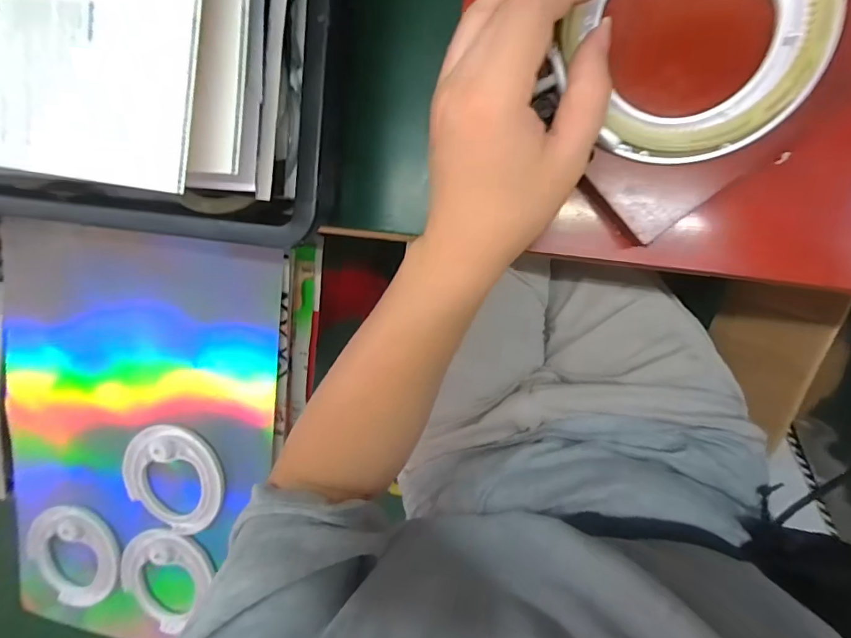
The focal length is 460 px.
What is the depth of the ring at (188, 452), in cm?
55.0
